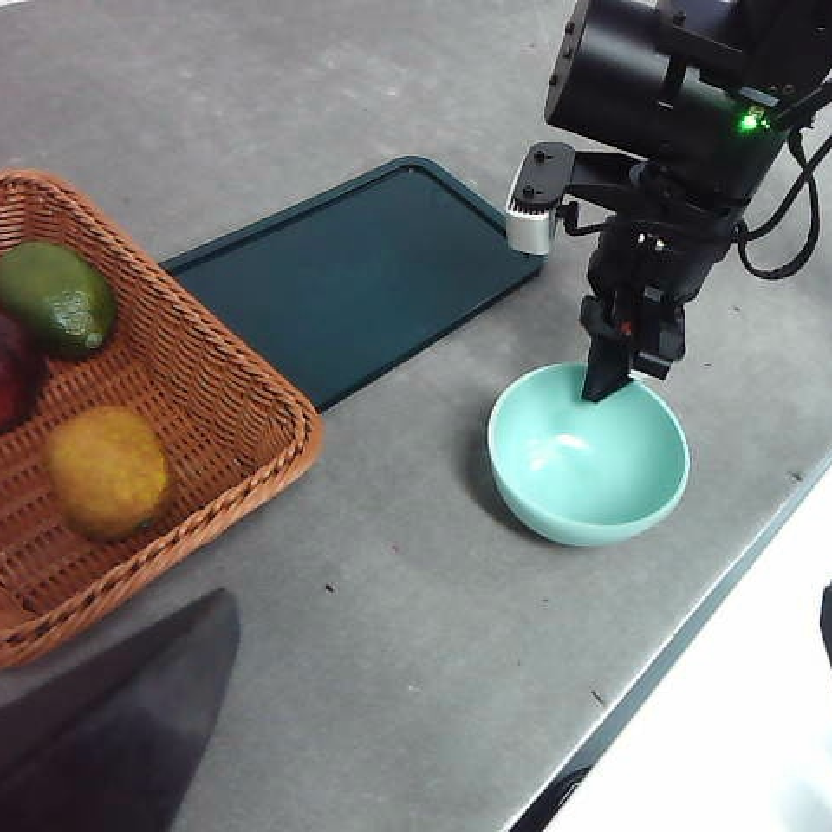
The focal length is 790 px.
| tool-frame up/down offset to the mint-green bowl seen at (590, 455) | 13.0 cm down |
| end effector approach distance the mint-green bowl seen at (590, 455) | 36.1 cm |
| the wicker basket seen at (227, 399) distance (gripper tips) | 37.6 cm |
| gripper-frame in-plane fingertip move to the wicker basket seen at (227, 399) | 17.6 cm left and 7.8 cm down |
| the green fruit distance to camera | 44.7 cm |
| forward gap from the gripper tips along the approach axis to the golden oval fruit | 25.4 cm |
